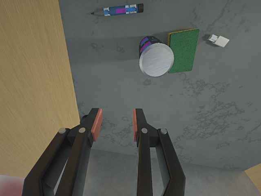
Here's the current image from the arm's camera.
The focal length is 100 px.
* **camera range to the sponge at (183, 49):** 0.240 m.
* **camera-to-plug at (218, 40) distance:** 0.237 m.
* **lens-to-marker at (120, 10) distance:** 0.215 m.
